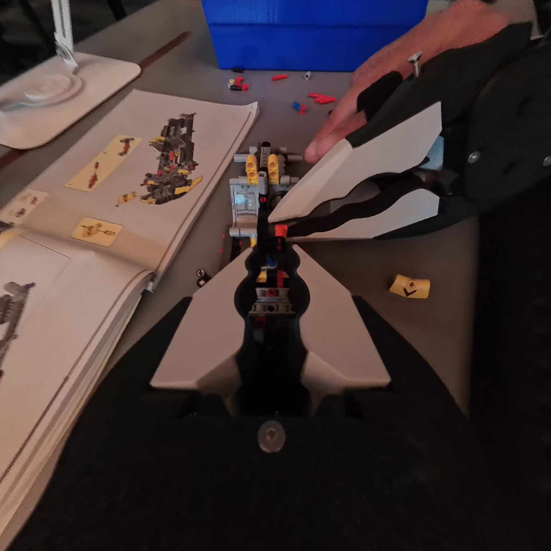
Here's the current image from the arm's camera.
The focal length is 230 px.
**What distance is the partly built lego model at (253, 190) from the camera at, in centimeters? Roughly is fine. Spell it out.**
Nineteen centimetres.

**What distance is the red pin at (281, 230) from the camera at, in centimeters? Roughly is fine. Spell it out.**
Fifteen centimetres.

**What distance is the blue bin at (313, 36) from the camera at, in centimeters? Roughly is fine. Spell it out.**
Thirty-two centimetres.

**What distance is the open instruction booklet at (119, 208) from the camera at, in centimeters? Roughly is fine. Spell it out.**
Twenty-three centimetres.

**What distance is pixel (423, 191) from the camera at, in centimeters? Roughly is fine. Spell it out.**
Thirteen centimetres.

